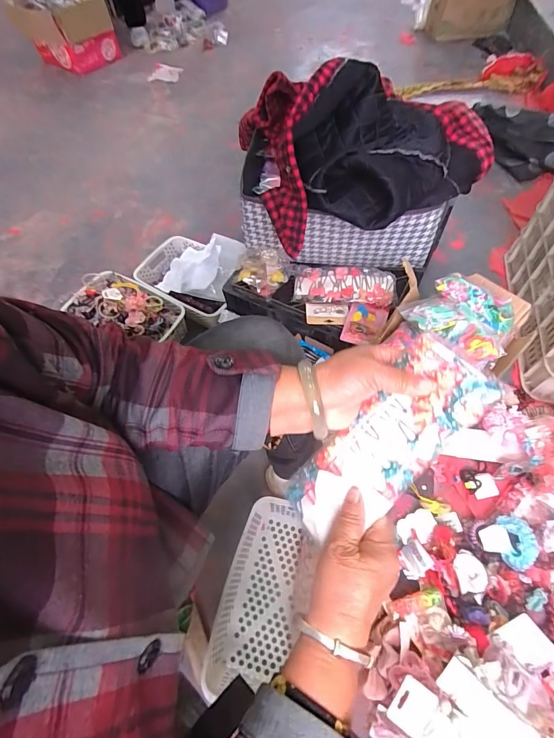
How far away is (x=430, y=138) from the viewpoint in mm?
643

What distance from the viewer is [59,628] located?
0.202 meters

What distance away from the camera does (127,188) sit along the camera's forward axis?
1487 mm

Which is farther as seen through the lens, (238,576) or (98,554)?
(238,576)

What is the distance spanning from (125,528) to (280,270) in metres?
0.653

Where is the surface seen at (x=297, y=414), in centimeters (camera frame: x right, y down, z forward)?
(1.9, 4.1, 33.8)

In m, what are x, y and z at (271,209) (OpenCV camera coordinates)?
(-0.009, -0.304, 0.674)

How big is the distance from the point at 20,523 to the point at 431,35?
2.500 metres

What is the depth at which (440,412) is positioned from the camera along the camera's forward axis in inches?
12.46

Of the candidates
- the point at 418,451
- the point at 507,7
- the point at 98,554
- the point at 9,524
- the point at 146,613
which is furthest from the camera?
the point at 507,7

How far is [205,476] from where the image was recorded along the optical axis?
1.432ft

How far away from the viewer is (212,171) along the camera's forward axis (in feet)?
4.664

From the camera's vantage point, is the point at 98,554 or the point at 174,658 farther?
the point at 174,658

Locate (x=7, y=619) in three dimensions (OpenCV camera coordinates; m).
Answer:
(-0.128, 0.119, 0.185)

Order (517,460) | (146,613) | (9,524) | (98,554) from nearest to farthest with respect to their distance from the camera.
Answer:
(9,524) → (98,554) → (146,613) → (517,460)

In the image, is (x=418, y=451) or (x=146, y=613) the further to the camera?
(x=418, y=451)

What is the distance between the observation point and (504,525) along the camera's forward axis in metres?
0.701

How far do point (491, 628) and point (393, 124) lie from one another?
2.879 feet

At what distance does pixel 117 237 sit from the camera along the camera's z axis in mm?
1272

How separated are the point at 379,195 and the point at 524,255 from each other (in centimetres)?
59.2

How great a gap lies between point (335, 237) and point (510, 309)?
1.144 feet

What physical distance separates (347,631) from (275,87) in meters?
0.875

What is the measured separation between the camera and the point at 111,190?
1518mm
